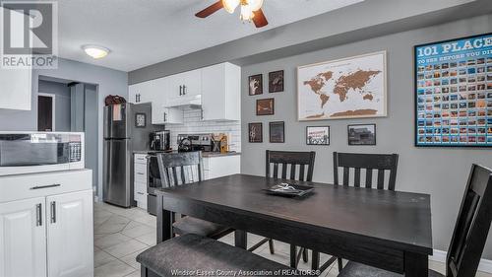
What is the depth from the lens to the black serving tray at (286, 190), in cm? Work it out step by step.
Opposite edges: (268, 188), (312, 192)
Real size parallel to the image plane ≈ 27.6 cm
Size in the image = √((312 − 268)² + (192 − 188)²) = 44 px
Focal length ≈ 250 px
Depth = focal length × real size / size in the image = 250 × 27.6 / 44 = 156.8 cm
